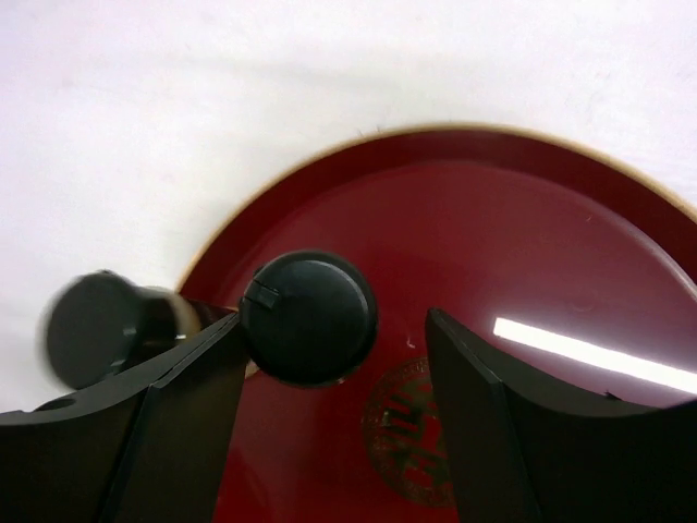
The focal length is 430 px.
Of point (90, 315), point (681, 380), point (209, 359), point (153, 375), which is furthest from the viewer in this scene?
point (681, 380)

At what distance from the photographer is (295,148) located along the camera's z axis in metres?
0.264

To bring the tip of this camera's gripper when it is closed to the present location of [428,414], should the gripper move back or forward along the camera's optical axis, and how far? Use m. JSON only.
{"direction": "forward", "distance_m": 0.061}

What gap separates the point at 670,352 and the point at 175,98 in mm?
326

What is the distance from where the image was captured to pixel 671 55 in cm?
22.7

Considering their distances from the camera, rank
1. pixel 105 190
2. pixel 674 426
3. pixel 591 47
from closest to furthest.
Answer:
pixel 674 426, pixel 591 47, pixel 105 190

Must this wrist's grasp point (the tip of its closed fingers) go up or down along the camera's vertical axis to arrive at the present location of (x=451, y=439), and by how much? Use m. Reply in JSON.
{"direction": "down", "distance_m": 0.028}

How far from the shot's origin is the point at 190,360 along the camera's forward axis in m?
0.100

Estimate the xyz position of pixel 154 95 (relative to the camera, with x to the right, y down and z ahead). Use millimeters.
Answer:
(-139, -120, 300)

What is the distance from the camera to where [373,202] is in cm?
24.2

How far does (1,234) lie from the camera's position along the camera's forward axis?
0.303 metres

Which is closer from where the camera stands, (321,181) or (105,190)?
(321,181)

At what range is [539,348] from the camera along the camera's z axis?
207 mm

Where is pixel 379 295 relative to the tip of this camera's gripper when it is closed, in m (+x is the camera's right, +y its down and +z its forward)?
(0.021, -0.003, 0.081)

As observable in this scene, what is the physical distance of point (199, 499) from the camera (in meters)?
0.103

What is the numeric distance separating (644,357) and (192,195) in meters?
0.265

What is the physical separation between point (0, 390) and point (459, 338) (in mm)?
307

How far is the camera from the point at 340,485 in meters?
0.213

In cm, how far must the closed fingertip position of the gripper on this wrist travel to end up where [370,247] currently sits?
9.4

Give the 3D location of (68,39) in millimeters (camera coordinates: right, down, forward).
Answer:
(-223, -178, 334)

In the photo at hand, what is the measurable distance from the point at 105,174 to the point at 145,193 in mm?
39

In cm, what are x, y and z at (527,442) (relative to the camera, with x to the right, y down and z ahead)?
(2.7, 2.7, 6.5)

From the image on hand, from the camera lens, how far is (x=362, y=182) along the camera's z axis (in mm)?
243

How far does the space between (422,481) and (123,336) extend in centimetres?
15.0

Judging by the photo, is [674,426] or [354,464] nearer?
[674,426]

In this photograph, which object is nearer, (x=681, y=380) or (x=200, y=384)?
(x=200, y=384)

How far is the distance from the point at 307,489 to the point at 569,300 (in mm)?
161
